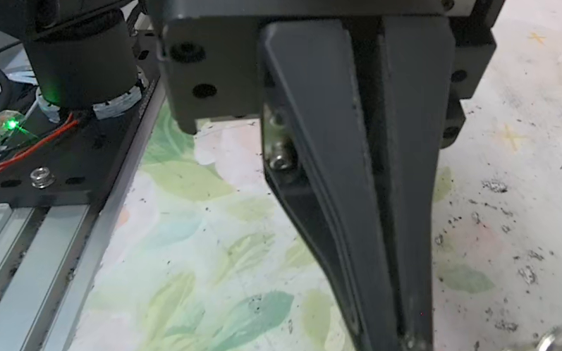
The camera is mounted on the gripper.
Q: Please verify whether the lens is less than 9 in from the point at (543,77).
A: no
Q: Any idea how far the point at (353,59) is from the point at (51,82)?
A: approximately 11.2 in
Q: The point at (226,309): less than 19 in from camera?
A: yes
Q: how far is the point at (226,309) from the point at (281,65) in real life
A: approximately 7.4 in
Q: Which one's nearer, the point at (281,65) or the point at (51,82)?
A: the point at (281,65)
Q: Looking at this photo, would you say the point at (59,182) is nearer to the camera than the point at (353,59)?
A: no
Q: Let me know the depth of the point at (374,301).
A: approximately 4.1 in
